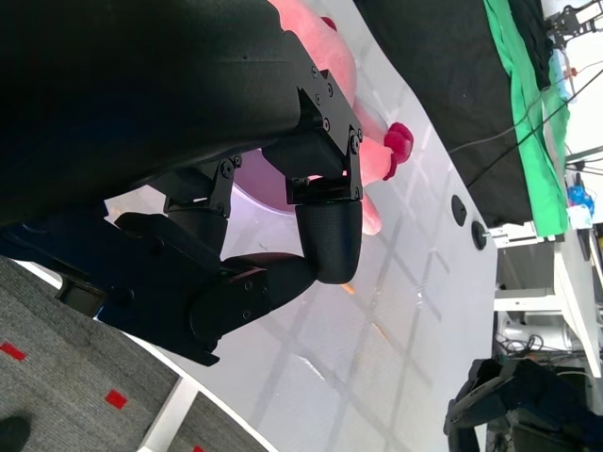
- Estimate depth: the spot at 513,231. [inches]
- 39.1 inches
- please estimate depth for the spot at 452,49
[inches]
- 30.6 inches
- Is the spot at 162,202 or is the spot at 581,15 the farther one from the camera?
- the spot at 581,15
- Is the gap between the camera and the spot at 522,329 smaller than 50 inches?
- no
- Let me know the depth of the spot at 2,293. [inches]
- 27.7 inches
